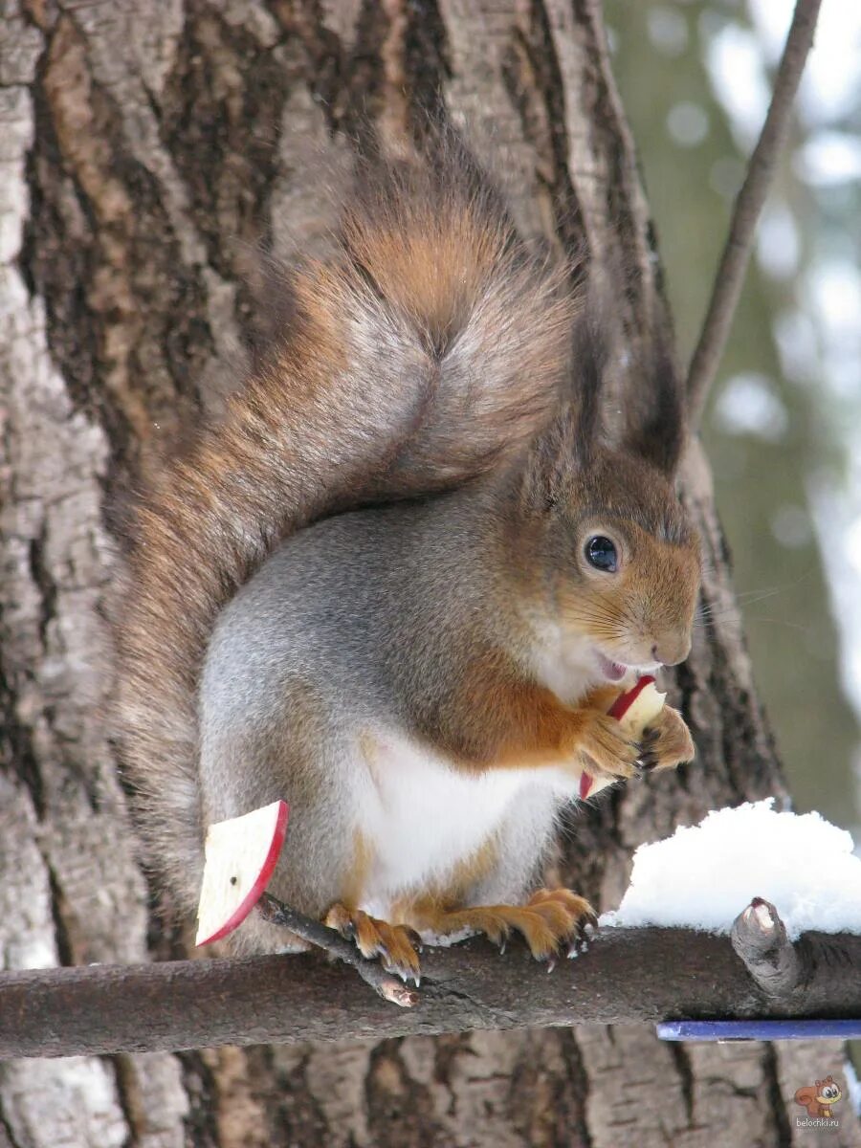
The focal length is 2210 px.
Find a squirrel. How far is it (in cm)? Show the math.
Pixel: (409, 581)
Endpoints: (341, 931), (484, 173)
Size in the image = √((484 - 341)² + (931 - 173)²) = 771 px
Actual size ≈ 20.9 cm
Depth = focal length × actual size / size in the image = 2210 × 20.9 / 771 = 59.9 cm
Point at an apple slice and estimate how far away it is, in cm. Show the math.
Pixel: (237, 868)
Endpoints: (201, 943), (274, 802)
Size in the image = √((274 - 201)² + (943 - 802)²) = 159 px
Actual size ≈ 3.5 cm
Depth = focal length × actual size / size in the image = 2210 × 3.5 / 159 = 48.6 cm
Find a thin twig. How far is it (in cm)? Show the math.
Pixel: (337, 949)
Endpoints: (260, 897), (415, 1003)
Size in the image = √((415 - 260)² + (1003 - 897)²) = 188 px
Actual size ≈ 4.2 cm
Depth = focal length × actual size / size in the image = 2210 × 4.2 / 188 = 49.4 cm
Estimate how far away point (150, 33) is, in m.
0.673
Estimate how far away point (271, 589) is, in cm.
59.4
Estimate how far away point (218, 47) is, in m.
0.672
